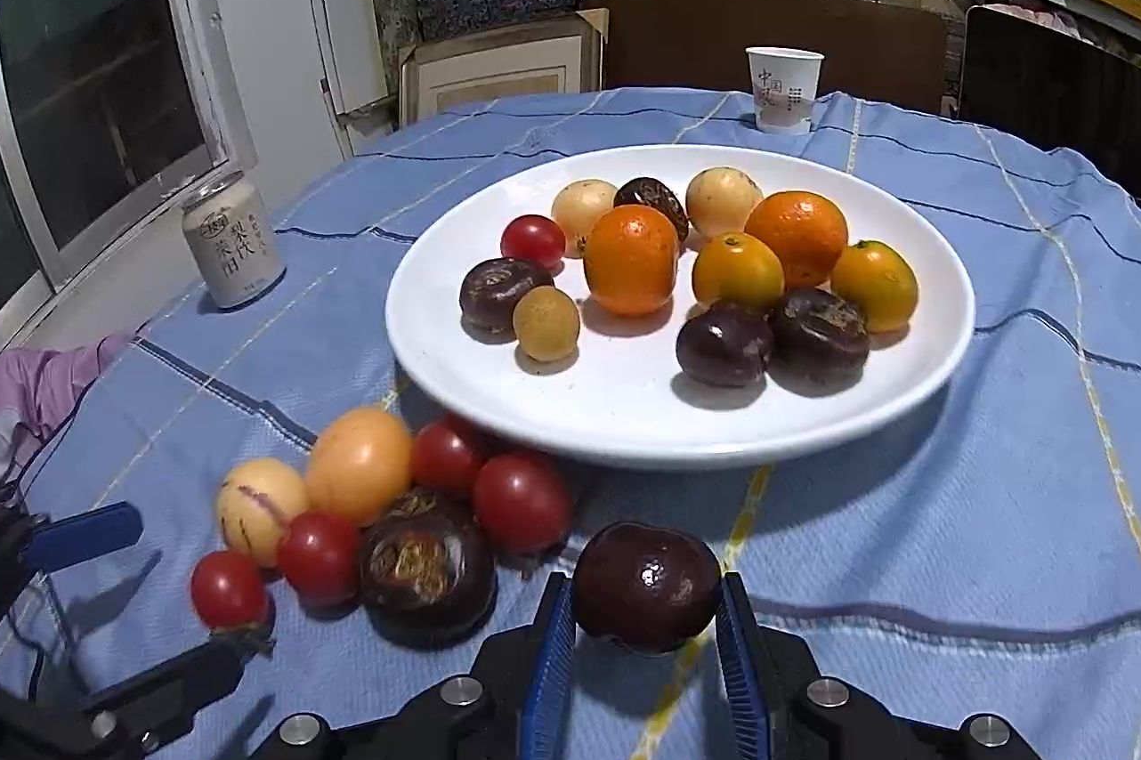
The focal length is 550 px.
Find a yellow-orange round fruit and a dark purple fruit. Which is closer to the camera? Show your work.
Yellow-orange round fruit: pixel (804, 228), depth ≈ 20.8 cm
Dark purple fruit: pixel (645, 585), depth ≈ 11.1 cm
Comparison: 11.1 < 20.8
Answer: dark purple fruit
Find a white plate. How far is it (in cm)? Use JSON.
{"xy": [621, 404], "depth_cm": 19.6}
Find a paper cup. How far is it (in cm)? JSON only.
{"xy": [784, 75], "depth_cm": 40.0}
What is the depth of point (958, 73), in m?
0.889
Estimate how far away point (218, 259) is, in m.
0.276
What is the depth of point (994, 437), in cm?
17.9
